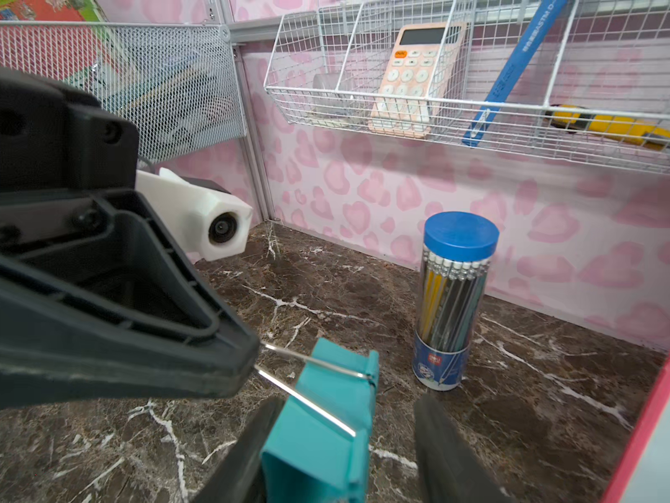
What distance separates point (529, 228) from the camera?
443 mm

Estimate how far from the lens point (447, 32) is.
331 mm

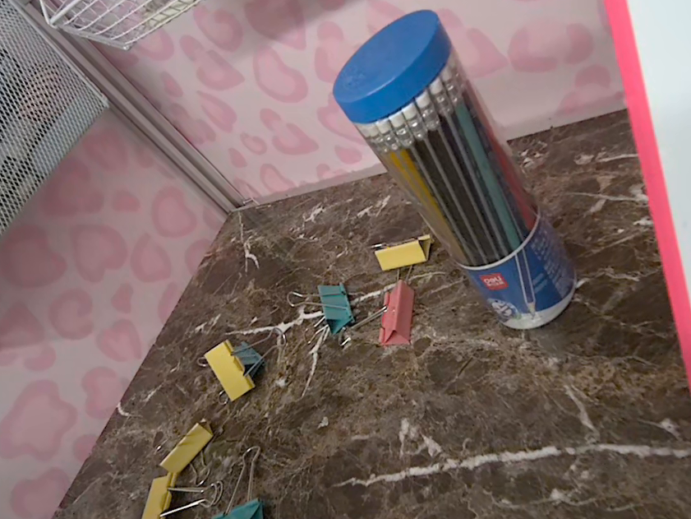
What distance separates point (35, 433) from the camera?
694 mm

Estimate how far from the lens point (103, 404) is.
747 mm

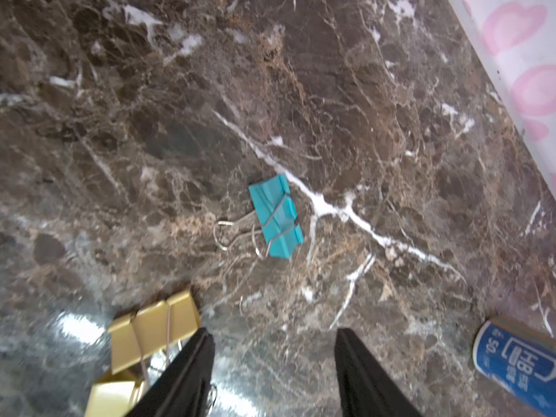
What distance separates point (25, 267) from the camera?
131 mm

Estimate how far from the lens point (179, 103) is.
146 mm

